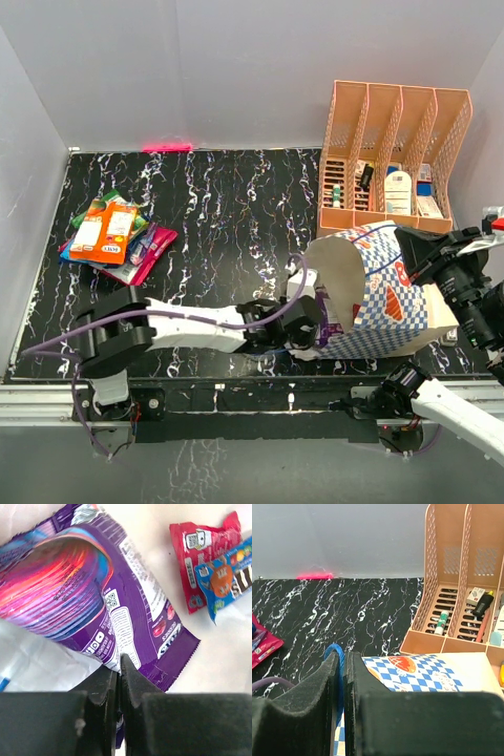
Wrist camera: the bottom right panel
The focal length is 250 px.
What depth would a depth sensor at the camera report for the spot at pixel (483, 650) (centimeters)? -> 50.5 centimeters
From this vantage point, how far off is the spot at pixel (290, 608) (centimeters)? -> 84.4 centimeters
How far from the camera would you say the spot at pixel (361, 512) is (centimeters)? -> 72.2 centimeters
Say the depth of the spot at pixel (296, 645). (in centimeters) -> 72.1 centimeters
